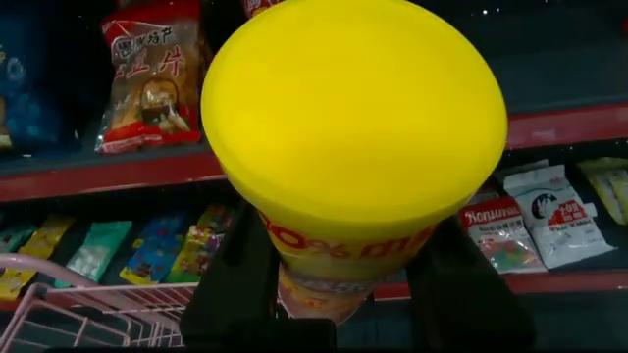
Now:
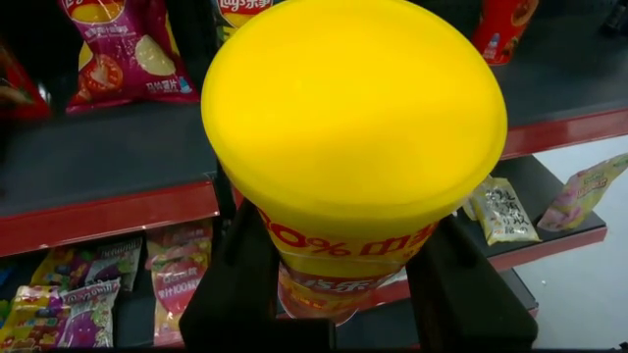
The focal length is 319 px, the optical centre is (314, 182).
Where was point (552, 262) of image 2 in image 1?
out of view
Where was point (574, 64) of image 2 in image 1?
out of view
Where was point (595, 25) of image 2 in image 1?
out of view
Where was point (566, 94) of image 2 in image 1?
out of view
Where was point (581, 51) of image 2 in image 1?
out of view
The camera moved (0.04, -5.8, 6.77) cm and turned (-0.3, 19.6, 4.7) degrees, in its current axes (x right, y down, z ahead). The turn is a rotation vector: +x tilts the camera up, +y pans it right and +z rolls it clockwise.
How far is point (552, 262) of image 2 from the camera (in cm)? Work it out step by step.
Match in image 1: out of view, so can't triangulate
Estimated depth ≈ 133.8 cm
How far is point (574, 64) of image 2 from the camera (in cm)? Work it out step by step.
Match in image 1: out of view, so can't triangulate
Estimated depth ≈ 50.6 cm
